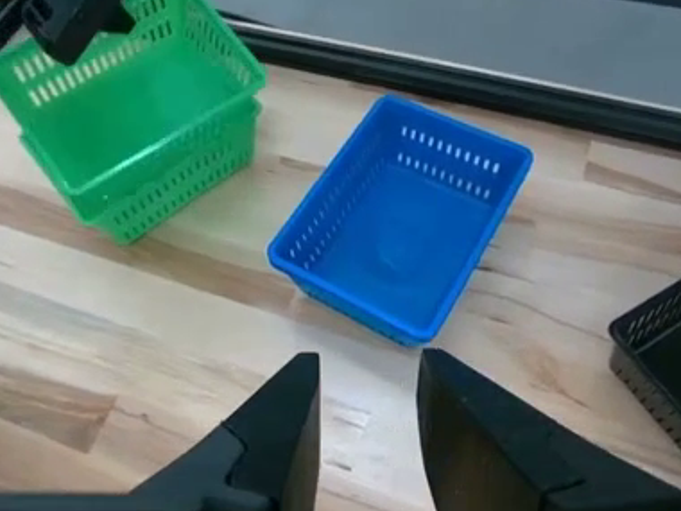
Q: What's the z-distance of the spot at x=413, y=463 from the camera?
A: 36.1 centimeters
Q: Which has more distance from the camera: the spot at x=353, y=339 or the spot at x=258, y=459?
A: the spot at x=353, y=339
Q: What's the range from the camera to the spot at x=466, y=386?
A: 8.7 centimeters
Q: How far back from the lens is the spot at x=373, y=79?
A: 52.5 centimeters
